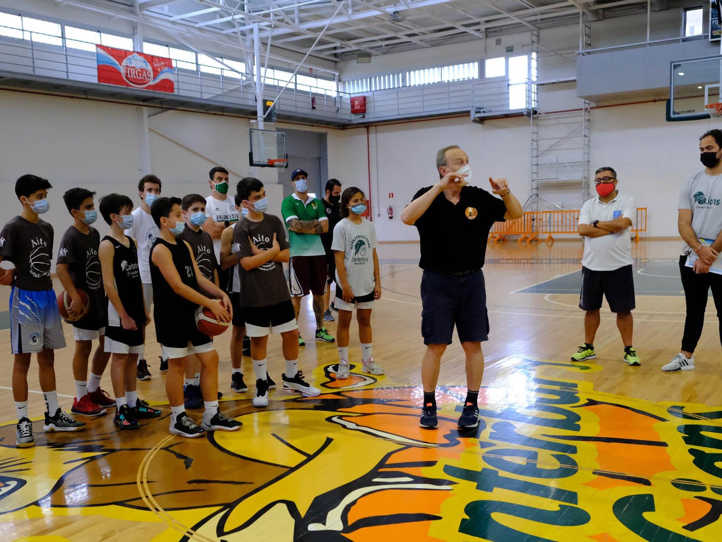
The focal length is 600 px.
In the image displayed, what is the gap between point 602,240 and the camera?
5415 millimetres

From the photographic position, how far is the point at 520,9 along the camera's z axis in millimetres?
21016

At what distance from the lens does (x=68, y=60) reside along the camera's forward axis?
1715 cm

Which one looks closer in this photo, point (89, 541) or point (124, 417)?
point (89, 541)

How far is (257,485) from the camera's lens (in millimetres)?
3181

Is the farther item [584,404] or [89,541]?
[584,404]

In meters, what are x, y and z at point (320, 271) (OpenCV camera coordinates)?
(-0.43, 0.01, 6.41)

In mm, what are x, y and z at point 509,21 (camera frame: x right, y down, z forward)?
(5435, -9105, 21742)

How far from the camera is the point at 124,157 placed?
18214mm

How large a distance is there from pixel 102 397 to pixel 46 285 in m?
1.07

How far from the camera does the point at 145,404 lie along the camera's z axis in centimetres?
453

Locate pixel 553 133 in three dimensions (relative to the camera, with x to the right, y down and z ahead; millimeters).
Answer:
(7142, -5074, 21973)

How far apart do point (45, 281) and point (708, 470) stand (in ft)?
13.8

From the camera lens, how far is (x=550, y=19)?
21.5 meters

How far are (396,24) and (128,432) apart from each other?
20.0 meters

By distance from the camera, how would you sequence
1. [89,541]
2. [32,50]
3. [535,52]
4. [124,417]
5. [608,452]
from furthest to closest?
[535,52], [32,50], [124,417], [608,452], [89,541]

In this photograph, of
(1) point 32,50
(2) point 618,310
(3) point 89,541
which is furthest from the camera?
(1) point 32,50

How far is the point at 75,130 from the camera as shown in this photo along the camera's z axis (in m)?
17.1

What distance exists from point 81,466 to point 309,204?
346 centimetres

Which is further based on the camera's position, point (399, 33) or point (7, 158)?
point (399, 33)

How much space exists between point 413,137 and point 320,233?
19.7 m

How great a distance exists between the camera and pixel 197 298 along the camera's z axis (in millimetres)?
3896

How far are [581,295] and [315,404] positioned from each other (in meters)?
2.75
